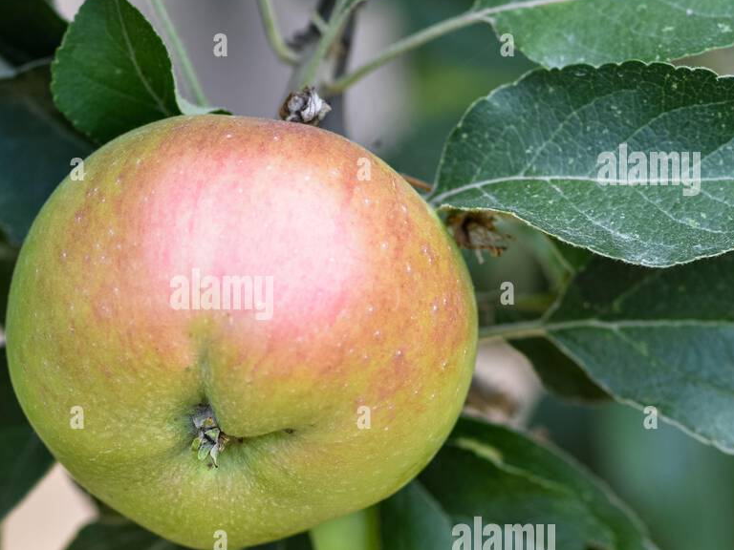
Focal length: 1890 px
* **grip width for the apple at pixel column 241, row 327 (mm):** 68
